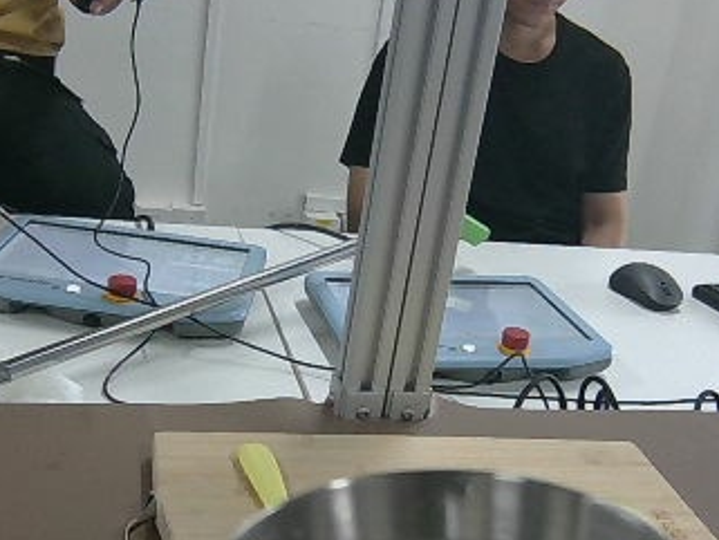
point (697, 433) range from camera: 78 cm
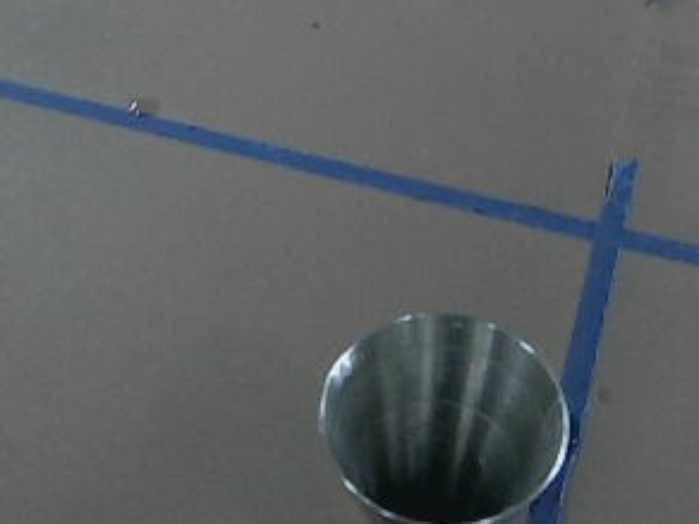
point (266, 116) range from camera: 45 cm
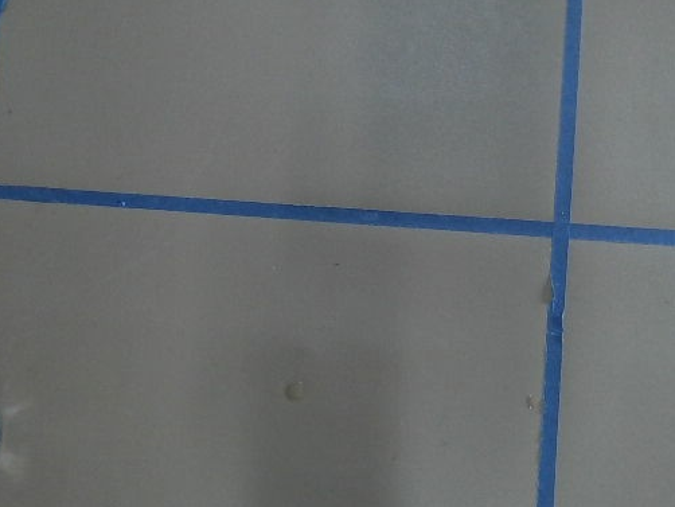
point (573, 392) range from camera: 38 cm
